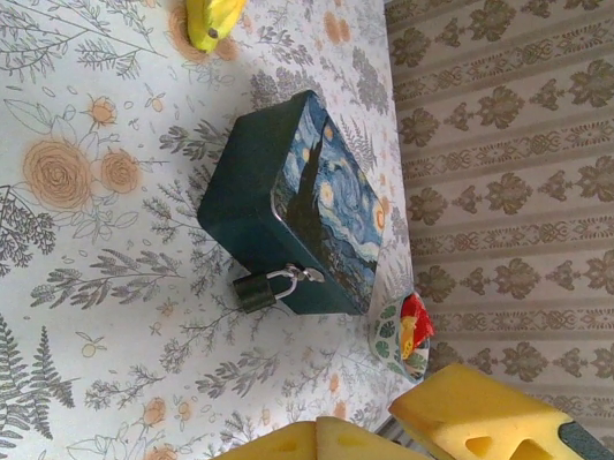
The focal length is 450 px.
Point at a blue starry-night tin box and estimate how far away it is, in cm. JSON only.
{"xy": [289, 202], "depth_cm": 32.8}
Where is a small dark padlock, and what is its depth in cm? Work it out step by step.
Pixel: (254, 291)
Edge pixels: (238, 298), (314, 270)
Size in pixels = √((314 - 238)² + (298 - 270)²) = 81 px
True size ≈ 6.7 cm
Distance = focal length × true size / size in pixels = 450 × 6.7 / 81 = 37.2 cm
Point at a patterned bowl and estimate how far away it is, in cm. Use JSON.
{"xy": [385, 334], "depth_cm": 56.6}
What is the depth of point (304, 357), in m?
0.467
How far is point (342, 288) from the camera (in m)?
0.389
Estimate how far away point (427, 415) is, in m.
0.100
